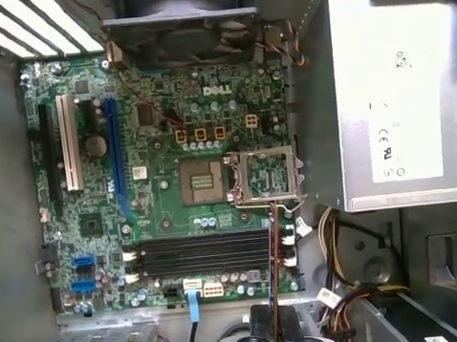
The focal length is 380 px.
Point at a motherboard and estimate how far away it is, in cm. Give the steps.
Location: (162, 167)
Edges: (37, 190), (298, 167)
Apparent size = sqrt((298 - 37)^2 + (190 - 167)^2) = 262 px
True size ≈ 24.9 cm
Distance = focal length * true size / apparent size = 380 * 24.9 / 262 = 36.1 cm
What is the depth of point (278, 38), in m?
0.310
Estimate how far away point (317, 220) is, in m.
0.379
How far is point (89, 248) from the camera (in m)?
0.368
